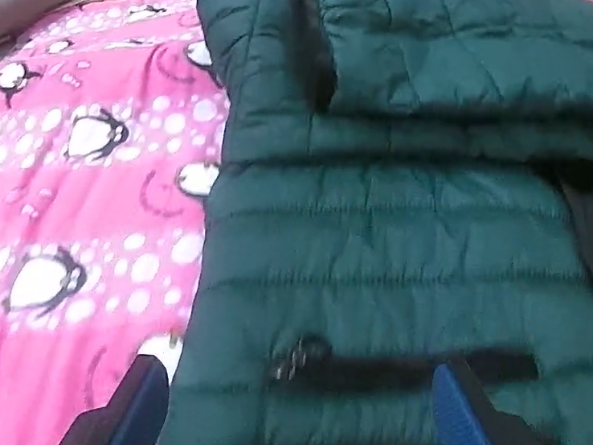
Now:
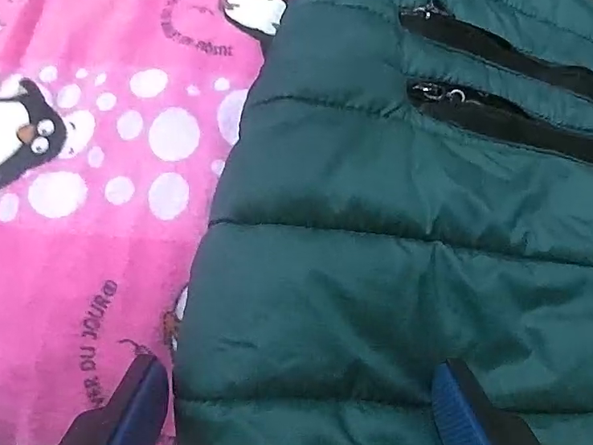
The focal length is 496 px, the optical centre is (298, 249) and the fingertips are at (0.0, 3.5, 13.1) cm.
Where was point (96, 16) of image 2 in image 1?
[36, 394]
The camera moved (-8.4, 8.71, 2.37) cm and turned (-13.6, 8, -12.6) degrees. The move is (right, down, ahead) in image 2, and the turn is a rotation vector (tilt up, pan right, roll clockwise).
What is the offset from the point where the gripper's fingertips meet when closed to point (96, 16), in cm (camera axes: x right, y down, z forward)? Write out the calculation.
Same point in image 1: (36, 394)
Lens distortion: too large to triangulate
Estimated depth ≈ 18.0 cm
Right of the camera ≈ -8.5 cm
Down from the camera ≈ -9.8 cm
From the fingertips = (right, down, depth) - fingertips = (-8.5, -9.8, 18.0) - (0.0, 3.5, 13.1) = (-8.5, -13.3, 4.9) cm
If I closed now, would that point be between the fingertips? no
